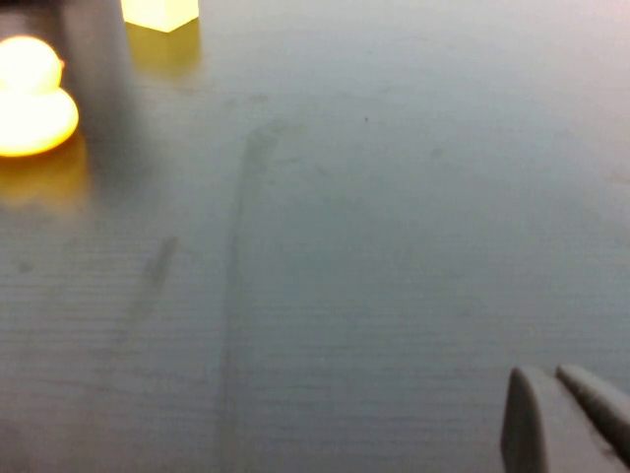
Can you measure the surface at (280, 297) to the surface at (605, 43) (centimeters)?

Looks like 44.3cm.

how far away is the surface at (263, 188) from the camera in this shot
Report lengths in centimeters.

I'd estimate 34.2cm.

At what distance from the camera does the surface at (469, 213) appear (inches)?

Looks like 13.7in.

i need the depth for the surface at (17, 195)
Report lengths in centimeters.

The depth is 31.9cm.

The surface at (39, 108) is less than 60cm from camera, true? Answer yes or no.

Yes

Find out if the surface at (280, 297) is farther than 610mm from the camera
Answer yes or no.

No

